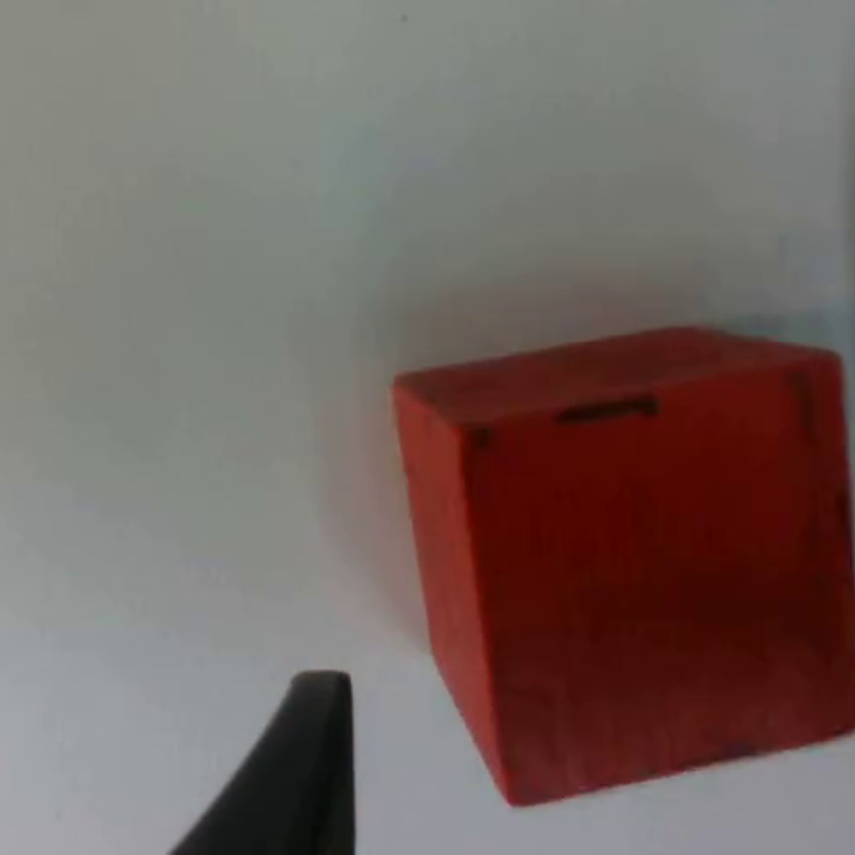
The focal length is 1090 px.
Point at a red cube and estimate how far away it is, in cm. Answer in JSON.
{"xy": [631, 499], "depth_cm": 13.4}
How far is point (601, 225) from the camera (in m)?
0.18
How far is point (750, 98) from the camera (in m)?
0.18
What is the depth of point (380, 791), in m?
0.19
